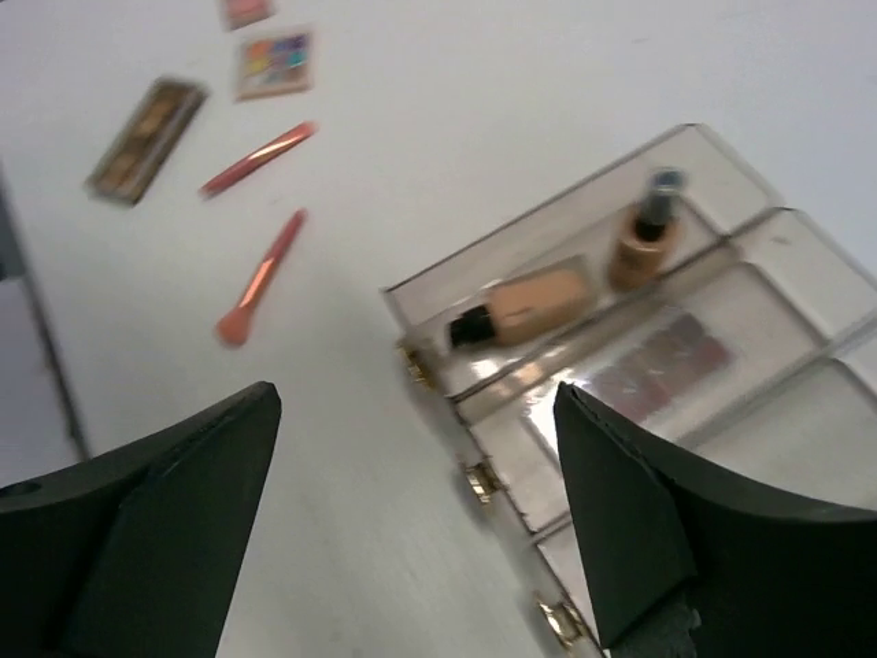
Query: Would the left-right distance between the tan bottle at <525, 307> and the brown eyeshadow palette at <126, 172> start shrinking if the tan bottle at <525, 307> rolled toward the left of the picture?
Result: yes
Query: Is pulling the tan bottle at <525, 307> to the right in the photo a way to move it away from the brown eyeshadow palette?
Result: yes
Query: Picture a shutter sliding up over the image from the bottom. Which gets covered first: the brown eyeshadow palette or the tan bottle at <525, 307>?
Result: the tan bottle
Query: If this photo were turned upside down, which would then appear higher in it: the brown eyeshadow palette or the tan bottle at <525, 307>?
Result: the tan bottle
